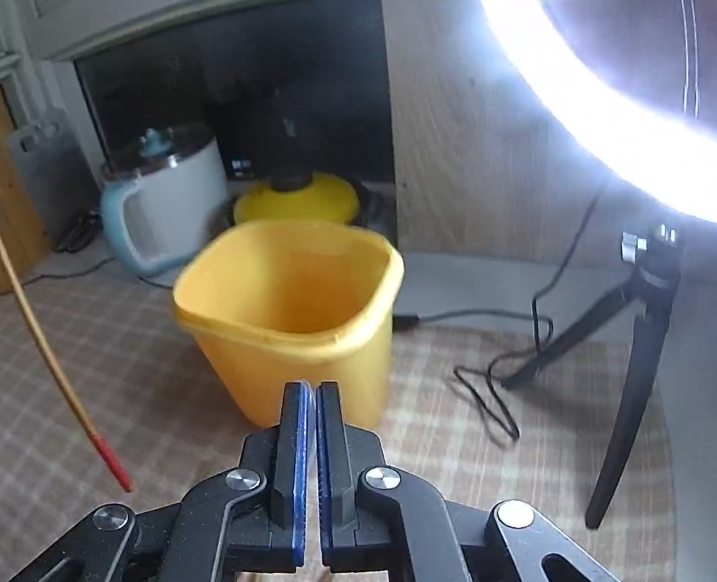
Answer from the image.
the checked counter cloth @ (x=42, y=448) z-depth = 12.6 inches
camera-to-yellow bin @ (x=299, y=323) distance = 14.2 inches
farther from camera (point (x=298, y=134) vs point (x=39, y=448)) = point (x=298, y=134)
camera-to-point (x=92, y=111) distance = 25.4 inches
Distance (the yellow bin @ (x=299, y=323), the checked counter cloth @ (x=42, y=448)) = 11.6 inches
